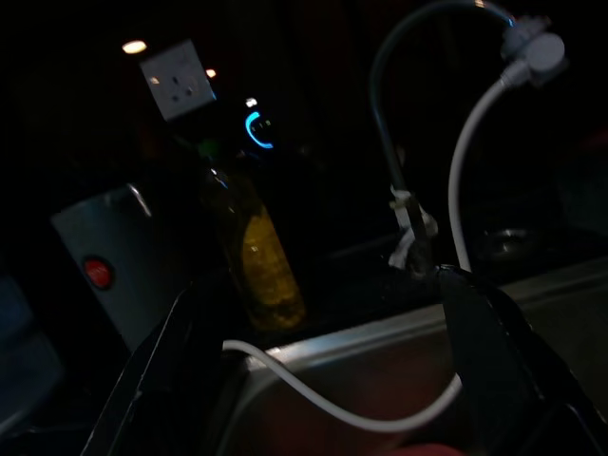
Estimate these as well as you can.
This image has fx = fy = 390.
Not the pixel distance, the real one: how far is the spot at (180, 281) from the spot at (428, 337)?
around 30.4cm
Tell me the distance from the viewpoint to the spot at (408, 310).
around 44.3cm
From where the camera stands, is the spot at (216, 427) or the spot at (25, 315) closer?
the spot at (216, 427)
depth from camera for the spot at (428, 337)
around 42.7cm
